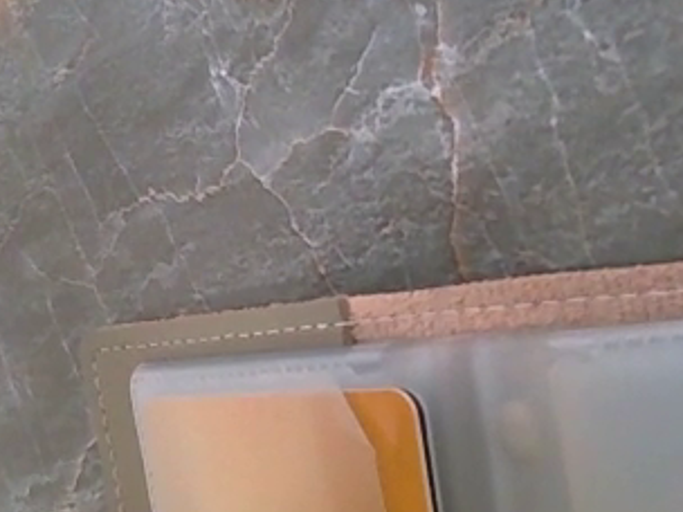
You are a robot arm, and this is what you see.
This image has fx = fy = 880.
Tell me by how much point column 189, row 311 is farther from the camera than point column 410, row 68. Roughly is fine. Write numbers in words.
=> three centimetres
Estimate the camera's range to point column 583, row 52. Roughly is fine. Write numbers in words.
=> nine centimetres
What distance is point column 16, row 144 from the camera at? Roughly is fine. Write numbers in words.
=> fifteen centimetres
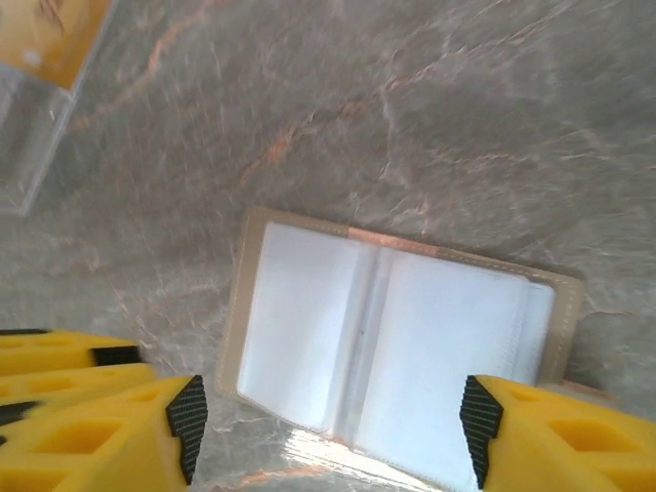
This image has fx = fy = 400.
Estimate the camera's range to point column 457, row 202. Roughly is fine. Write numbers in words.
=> eighteen centimetres
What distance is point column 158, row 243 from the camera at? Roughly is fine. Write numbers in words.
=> twenty-five centimetres
